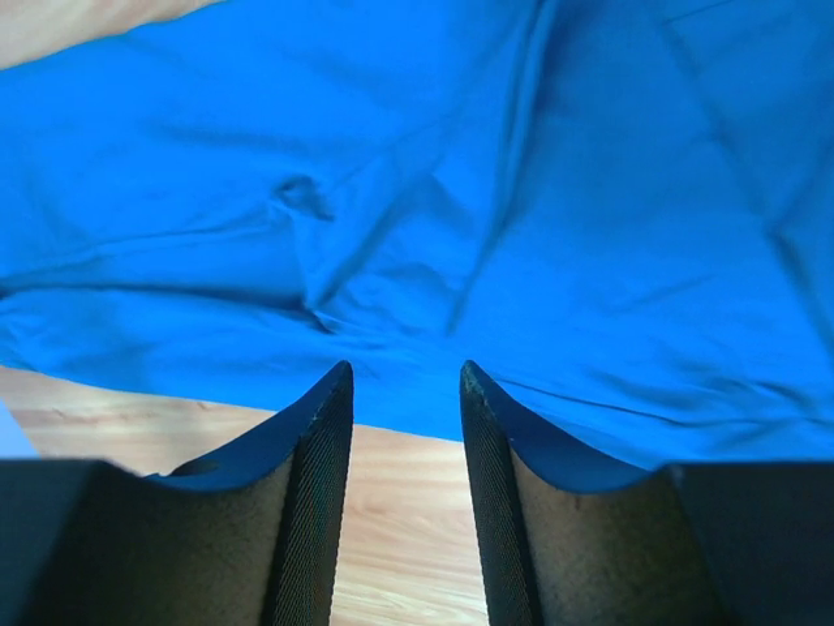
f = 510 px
The distance from the fingertips to the cloth seen at (x=568, y=194) is nine centimetres.
